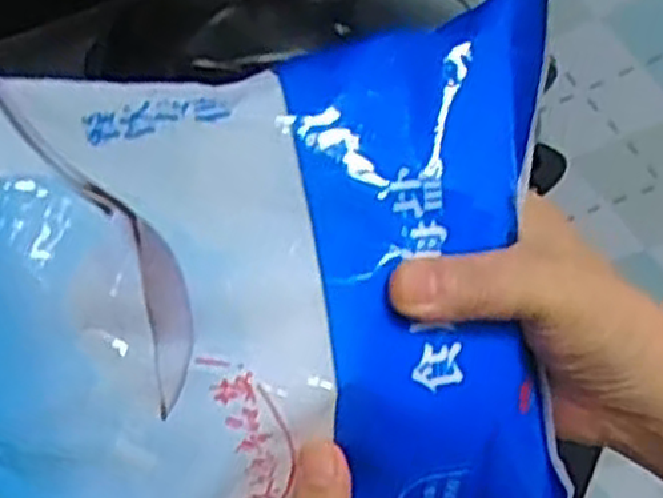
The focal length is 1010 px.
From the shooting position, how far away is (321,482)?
0.33 metres

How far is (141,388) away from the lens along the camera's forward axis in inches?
12.90

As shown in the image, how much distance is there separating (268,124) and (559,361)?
127mm

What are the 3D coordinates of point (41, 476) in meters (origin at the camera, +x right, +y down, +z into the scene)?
(-0.097, 0.076, 0.341)

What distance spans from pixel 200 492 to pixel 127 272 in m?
0.08

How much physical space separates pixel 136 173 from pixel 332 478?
0.12 meters

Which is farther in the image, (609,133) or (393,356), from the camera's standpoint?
(609,133)

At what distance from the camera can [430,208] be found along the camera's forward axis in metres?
0.33

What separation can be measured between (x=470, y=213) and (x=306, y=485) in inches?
4.16

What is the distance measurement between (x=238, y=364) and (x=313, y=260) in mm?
41

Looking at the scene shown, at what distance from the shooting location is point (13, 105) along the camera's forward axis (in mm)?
338

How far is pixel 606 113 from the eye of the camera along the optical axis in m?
0.75

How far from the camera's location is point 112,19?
644 millimetres

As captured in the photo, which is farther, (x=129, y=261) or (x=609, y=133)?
(x=609, y=133)

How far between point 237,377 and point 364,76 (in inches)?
4.26

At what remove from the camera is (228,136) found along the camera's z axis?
32.6 centimetres

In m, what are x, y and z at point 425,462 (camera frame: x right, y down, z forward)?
(0.033, 0.074, 0.348)

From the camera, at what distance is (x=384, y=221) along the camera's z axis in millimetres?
327

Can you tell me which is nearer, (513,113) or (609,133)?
(513,113)

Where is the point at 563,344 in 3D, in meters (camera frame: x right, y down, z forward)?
(0.078, 0.032, 0.335)

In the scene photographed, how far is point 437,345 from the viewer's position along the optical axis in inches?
13.16
